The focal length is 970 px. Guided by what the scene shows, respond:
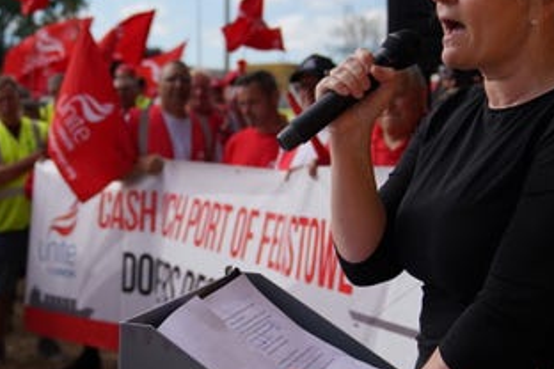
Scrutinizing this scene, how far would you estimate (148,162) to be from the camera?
619 cm

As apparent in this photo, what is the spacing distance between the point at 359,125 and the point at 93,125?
4.55 m

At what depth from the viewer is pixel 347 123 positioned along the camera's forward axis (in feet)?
6.04

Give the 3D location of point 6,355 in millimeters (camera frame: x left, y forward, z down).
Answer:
(2107, 7513, 1341)

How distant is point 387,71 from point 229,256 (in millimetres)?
3683

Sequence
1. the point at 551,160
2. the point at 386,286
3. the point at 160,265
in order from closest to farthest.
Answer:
the point at 551,160 → the point at 386,286 → the point at 160,265

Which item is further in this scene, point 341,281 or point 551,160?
point 341,281

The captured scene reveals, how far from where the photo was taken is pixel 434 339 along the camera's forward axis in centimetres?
174

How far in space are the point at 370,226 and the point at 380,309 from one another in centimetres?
258

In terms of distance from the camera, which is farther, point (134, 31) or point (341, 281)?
point (134, 31)

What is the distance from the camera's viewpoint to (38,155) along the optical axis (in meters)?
7.26

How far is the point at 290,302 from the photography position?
189 centimetres

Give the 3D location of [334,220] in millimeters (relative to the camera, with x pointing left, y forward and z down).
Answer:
(-108, 1895, 68)

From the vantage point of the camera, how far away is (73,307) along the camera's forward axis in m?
6.80

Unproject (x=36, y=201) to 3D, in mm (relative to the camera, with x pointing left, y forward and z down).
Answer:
(1810, 7225, 133)

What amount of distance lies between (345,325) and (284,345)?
9.26ft

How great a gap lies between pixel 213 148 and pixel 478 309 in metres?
5.79

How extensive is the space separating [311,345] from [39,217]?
5.66m

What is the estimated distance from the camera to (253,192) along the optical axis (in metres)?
5.35

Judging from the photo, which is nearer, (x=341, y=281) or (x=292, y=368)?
(x=292, y=368)

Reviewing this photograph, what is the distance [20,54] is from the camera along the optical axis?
1104 centimetres

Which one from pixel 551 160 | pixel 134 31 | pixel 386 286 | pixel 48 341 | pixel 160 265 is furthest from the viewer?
pixel 134 31

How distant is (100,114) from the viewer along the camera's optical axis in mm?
6186
